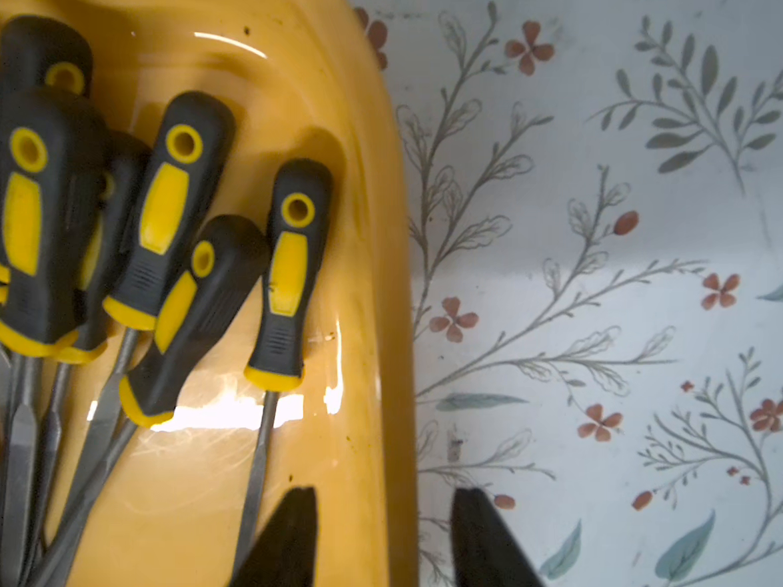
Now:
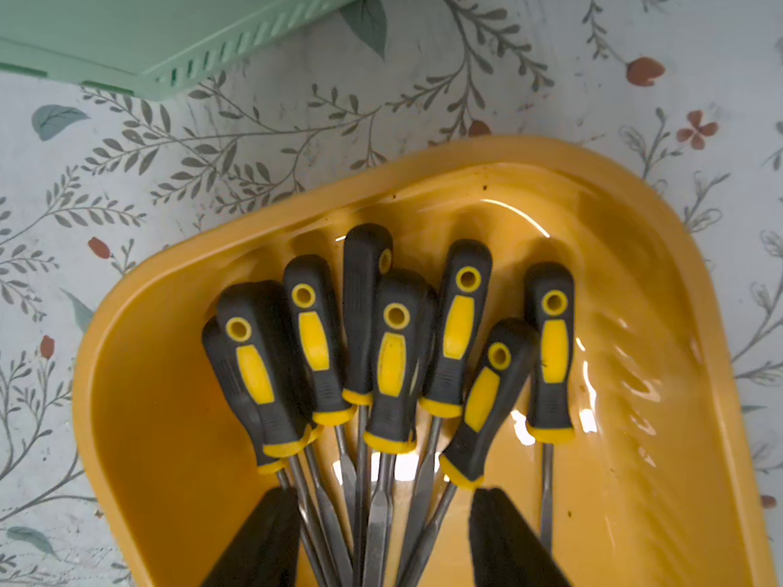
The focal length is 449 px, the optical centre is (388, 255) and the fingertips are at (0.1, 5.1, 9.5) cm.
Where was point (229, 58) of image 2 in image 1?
out of view
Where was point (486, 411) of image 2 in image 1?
[175, 328]
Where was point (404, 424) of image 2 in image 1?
[56, 321]
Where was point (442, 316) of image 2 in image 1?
[143, 188]
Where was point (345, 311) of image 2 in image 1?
out of view
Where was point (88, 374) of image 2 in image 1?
out of view
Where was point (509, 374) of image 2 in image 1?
[208, 285]
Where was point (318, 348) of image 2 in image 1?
out of view
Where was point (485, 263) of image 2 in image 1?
[214, 130]
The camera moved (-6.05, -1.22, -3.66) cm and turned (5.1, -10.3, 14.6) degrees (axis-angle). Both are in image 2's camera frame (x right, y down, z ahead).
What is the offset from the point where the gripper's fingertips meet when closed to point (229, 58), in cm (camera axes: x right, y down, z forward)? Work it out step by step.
Same point in image 1: out of view, so can't triangulate
Depth by eye ~ 15.8 cm
Right of the camera ~ -5.6 cm
Down from the camera ~ -6.5 cm
From the fingertips = (right, down, depth) - fingertips = (-5.6, -6.5, 15.8) - (0.1, 5.1, 9.5) = (-5.7, -11.6, 6.3) cm
Between the fingers? no
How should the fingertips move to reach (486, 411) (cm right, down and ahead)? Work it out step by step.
Same point in image 1: (175, 328)
Lens distortion: small
Without the rotation = (175, 328) rotated by (-5.1, 10.3, -14.6) degrees = (291, 403)
Parallax in x = 291 - 486 = -195 px
Pixels from centre = 291 - 388 = -97 px
Depth = (focal length * move right - pixels from centre * move ahead) / parallax = (449 * (-6.05) - (-97) * (-3.66)) / (-195) = (-2716.45 - 355.02) / (-195) = -3071.47 / (-195) = 15.8 cm
Right of the camera ~ 3.5 cm
Down from the camera ~ 5.1 cm
From the fingertips = (right, down, depth) - fingertips = (3.5, 5.1, 15.8) - (0.1, 5.1, 9.5) = (3.4, 0.0, 6.3) cm
Between the fingers? no
